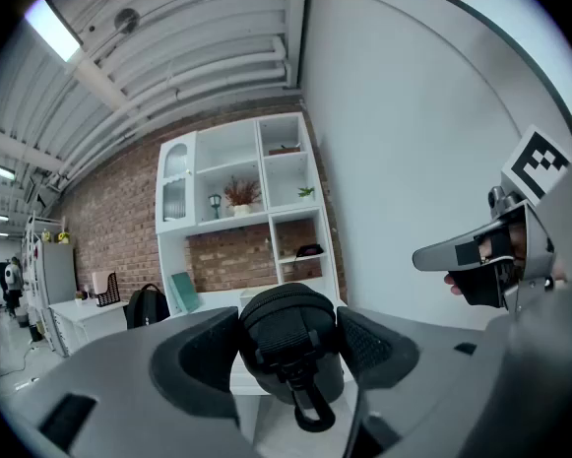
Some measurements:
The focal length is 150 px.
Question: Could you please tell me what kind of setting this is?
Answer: It is an indoor room with a brick wall and a white ceiling with exposed pipes.

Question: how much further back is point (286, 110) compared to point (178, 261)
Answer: Point (286, 110) is 377 millimetres farther back.

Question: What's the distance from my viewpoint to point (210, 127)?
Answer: The depth is 1192 millimetres.

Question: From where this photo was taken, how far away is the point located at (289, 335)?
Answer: 77 millimetres from the camera.

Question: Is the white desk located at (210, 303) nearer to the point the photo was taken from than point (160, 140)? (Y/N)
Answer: Y.

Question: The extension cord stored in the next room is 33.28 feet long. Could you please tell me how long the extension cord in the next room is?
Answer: 33.28 feet

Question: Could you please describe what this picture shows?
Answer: A wide-angle view from a gripper shows a round black object with a strap between its jaws, in front of a tall white shelving unit against a brick wall, with another gripper-like device held at the right.

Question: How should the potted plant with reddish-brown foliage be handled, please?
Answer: Please hold it gently by its pot and keep it upright so the foliage isn't damaged.

